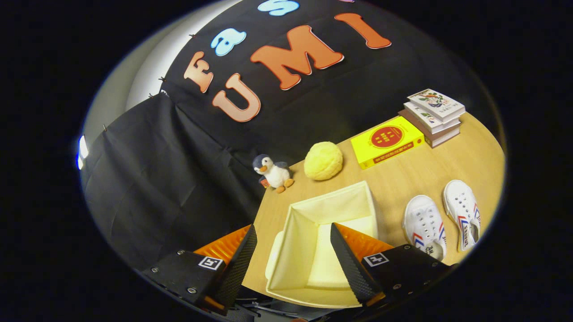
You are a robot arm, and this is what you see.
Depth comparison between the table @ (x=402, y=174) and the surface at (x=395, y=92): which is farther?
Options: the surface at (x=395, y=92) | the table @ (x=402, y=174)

the surface at (x=395, y=92)

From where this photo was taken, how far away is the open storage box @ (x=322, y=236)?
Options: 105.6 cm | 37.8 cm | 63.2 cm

37.8 cm

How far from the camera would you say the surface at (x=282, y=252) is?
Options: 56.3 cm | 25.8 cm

25.8 cm

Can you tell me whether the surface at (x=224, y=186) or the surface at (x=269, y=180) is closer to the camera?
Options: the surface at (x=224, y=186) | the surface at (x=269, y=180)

the surface at (x=269, y=180)

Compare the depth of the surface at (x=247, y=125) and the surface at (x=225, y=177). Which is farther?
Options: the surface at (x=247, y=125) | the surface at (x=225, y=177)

the surface at (x=225, y=177)

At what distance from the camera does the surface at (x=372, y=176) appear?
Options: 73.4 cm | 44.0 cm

44.0 cm

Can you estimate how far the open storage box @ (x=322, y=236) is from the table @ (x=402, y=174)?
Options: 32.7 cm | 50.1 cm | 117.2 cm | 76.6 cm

32.7 cm

